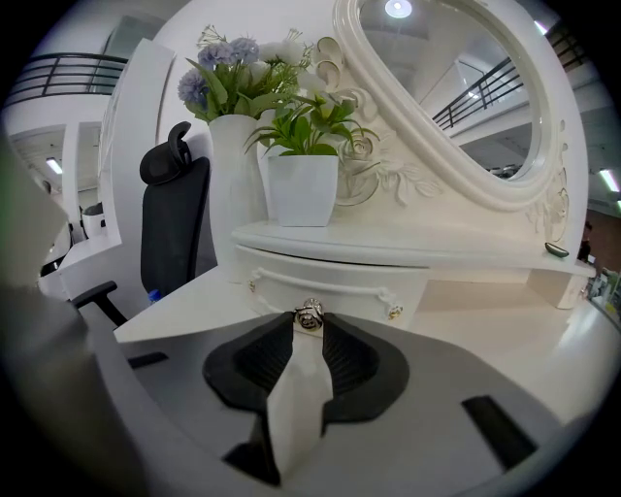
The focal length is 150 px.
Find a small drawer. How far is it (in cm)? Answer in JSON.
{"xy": [382, 294], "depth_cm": 10.9}
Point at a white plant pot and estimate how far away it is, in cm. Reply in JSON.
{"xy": [303, 182], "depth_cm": 12.5}
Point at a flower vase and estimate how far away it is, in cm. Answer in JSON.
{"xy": [236, 185], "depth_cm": 17.1}
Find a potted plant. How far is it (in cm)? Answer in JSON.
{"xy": [315, 166], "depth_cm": 12.0}
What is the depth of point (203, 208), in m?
0.305
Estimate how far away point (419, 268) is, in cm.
8.9
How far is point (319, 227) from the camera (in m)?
0.146
